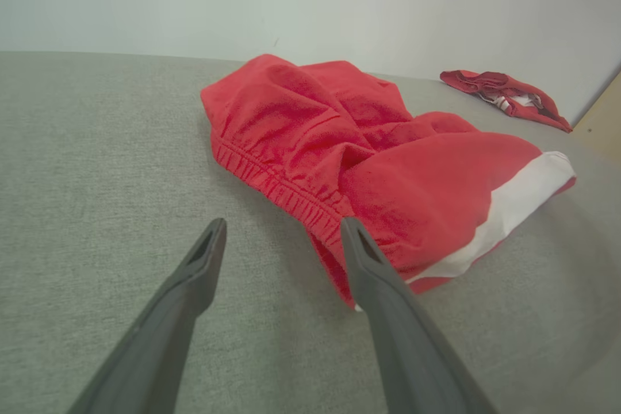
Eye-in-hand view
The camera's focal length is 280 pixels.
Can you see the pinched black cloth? no
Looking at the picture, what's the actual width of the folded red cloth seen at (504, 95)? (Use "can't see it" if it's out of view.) ~5.2 cm
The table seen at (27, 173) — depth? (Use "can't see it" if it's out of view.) ~17.9 cm
